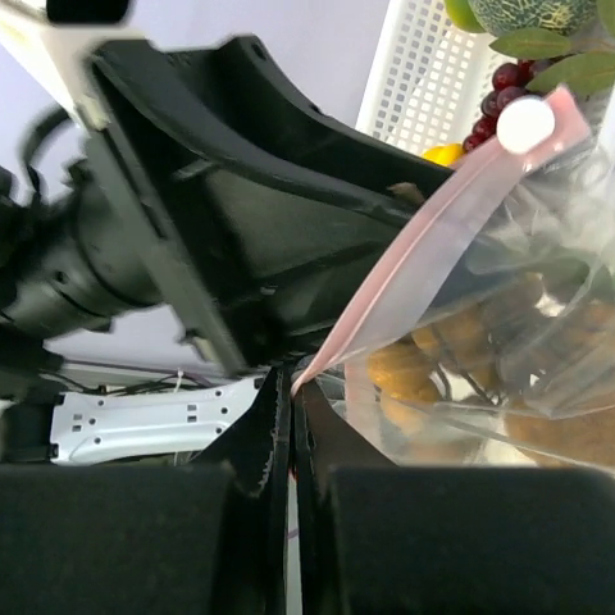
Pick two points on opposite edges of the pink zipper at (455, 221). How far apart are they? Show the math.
Actual size ≈ 9.9 cm
Opposite edges: (313, 377), (571, 96)
Size in pixels = √((571 - 313)² + (377 - 96)²) = 381 px
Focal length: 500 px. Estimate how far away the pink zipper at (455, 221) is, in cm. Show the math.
Depth = focal length × actual size / size in pixels = 500 × 9.9 / 381 = 13.0 cm
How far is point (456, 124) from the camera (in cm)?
50.5
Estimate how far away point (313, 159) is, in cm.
17.8
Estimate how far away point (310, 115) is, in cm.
17.7
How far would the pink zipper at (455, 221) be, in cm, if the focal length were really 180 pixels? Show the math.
Depth = focal length × actual size / size in pixels = 180 × 9.9 / 381 = 4.7 cm
